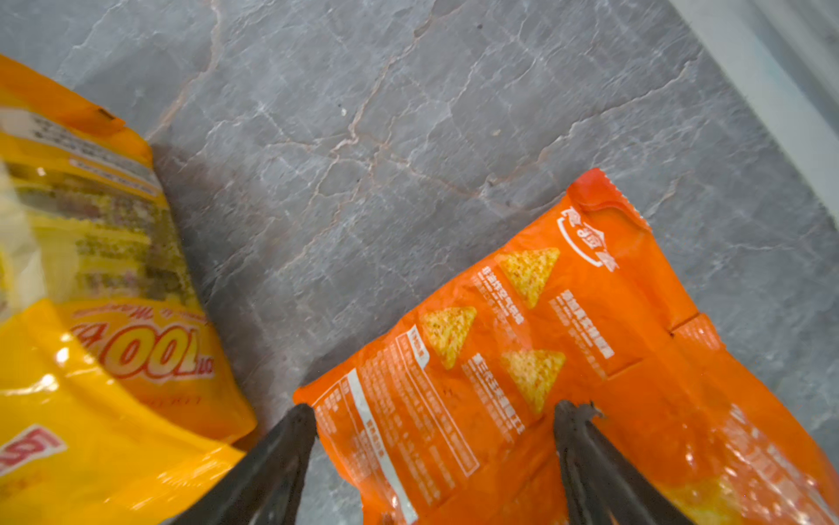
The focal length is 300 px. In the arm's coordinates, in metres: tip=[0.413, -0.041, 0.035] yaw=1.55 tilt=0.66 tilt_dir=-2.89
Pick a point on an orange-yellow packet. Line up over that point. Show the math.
Orange-yellow packet: pixel (572, 318)
Spot straight below the gripper: (427, 421)
Gap right in the image ≈ 0.046 m
Gap up in the image ≈ 0.030 m
Image right, in the arm's axes = (cos(yaw), sin(yaw)) = (cos(1.55), sin(1.55)) = (0.021, 1.000)
Image up, in the arm's axes = (-sin(yaw), cos(yaw)) = (-1.000, 0.021)
Move = gap right * image right + gap up * image up = 0.046 * (0.021, 1.000) + 0.030 * (-1.000, 0.021) = (-0.029, 0.047) m
Target = tip + move = (0.413, -0.041) + (-0.029, 0.047) = (0.384, 0.006) m
Distance to move = sqrt((-0.029)^2 + 0.047^2) = 0.055 m
Already lined up (within 0.02 m)? 0.055 >= 0.02, so no
